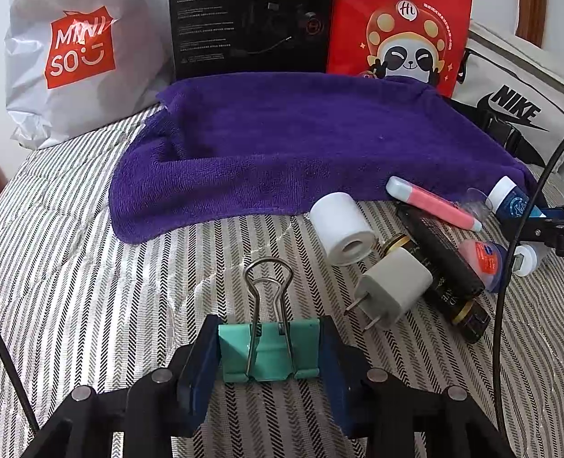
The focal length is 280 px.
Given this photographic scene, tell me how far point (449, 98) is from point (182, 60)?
41.4 cm

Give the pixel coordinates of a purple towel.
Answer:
[294,152]

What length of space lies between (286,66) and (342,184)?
10.07 inches

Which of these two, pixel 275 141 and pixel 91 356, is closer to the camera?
pixel 91 356

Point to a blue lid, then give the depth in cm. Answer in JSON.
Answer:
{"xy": [483, 257], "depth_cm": 13.7}

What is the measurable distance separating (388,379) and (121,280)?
5.57 inches

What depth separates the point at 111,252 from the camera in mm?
150

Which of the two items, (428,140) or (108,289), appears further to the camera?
(428,140)

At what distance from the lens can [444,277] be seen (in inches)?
5.24

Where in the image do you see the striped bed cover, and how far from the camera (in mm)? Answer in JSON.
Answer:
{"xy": [92, 300], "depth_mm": 125}

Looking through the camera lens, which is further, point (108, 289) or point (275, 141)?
point (275, 141)

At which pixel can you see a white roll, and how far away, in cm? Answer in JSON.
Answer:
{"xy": [342, 228], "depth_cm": 13.7}

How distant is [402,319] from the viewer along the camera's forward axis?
0.13 m

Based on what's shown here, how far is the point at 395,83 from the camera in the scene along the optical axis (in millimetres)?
320

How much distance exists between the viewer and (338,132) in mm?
256

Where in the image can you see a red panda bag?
(403, 17)

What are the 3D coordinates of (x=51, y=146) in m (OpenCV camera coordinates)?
(-0.301, -0.119, 0.260)

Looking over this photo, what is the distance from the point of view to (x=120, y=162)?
152 mm

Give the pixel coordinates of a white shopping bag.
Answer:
(74, 45)

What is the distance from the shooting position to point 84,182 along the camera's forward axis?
0.20 meters

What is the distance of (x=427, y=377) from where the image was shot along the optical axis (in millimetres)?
106

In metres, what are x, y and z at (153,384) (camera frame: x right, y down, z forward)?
(-0.038, 0.045, 0.065)
